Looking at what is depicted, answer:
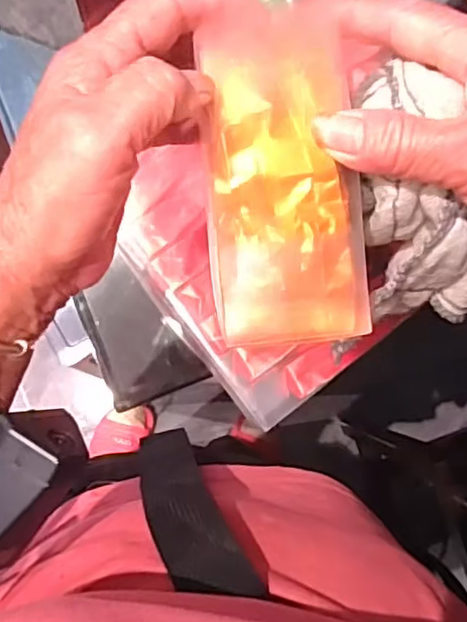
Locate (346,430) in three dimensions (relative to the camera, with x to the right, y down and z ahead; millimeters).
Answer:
(207, 219, 1181)

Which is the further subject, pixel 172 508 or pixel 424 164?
pixel 172 508

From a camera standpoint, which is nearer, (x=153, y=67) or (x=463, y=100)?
(x=153, y=67)

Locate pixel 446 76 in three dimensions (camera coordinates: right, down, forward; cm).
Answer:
(7.9, -8.7, 23.7)

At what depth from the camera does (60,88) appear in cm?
21.4

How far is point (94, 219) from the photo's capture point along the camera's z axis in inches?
8.40

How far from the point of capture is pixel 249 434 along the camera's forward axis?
1.15m

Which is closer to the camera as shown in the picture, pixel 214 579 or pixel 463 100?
pixel 463 100

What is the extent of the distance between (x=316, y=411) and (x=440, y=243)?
976mm

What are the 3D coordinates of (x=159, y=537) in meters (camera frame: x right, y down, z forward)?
(-0.033, 0.101, 0.285)

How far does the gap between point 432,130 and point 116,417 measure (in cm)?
97.0

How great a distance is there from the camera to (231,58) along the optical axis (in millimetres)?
243

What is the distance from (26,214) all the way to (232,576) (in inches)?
6.42

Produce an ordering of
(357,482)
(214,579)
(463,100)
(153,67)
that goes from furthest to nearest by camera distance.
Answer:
(357,482)
(214,579)
(463,100)
(153,67)

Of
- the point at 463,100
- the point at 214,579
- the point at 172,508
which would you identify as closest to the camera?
the point at 463,100

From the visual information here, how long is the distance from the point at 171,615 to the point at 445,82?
211 millimetres

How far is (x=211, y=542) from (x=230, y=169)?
15.3 centimetres

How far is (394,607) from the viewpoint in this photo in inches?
10.96

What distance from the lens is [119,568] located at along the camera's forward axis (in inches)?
10.88

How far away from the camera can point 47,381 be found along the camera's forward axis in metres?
1.18

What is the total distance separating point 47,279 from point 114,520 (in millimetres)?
135

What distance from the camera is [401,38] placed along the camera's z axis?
0.24m

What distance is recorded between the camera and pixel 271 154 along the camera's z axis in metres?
0.24
